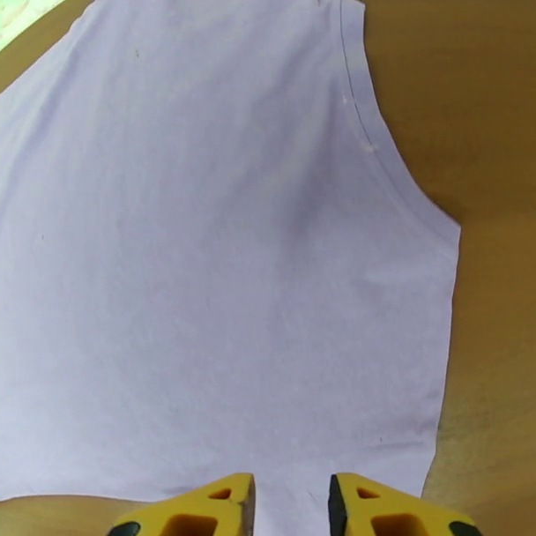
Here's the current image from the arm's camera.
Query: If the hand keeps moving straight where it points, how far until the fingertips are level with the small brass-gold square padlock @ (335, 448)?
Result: no small brass-gold square padlock in view
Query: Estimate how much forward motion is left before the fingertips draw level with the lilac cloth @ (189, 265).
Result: 146 millimeters
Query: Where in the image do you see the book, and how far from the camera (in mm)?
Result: book not visible
